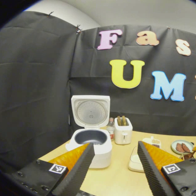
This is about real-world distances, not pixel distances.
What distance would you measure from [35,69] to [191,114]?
1.71m

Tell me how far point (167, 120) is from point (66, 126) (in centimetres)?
121.2

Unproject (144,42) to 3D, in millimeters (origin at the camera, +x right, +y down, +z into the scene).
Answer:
(475, -714, 847)

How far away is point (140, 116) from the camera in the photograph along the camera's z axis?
0.95m

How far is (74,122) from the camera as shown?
4.172 feet

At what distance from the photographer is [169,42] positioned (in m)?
0.70

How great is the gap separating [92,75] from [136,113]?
684 millimetres

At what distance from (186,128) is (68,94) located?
4.961ft

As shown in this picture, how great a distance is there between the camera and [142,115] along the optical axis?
3.091 feet

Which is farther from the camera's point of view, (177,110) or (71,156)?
(177,110)

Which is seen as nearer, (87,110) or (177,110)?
(87,110)

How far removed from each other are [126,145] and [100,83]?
2.510 ft

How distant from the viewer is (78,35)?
3.987 ft

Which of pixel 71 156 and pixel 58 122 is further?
pixel 58 122

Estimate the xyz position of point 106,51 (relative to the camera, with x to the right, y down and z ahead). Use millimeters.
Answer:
(74, -633, 1051)

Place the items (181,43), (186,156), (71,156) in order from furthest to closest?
(181,43) → (186,156) → (71,156)

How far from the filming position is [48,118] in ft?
3.24

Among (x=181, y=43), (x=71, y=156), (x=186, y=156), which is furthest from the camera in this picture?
(x=181, y=43)

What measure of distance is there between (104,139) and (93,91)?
663 millimetres

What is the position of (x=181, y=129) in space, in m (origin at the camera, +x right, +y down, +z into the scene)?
(0.908, 0.399, 0.744)

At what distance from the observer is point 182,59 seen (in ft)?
2.19

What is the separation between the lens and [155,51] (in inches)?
31.79

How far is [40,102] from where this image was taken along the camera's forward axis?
90.4cm
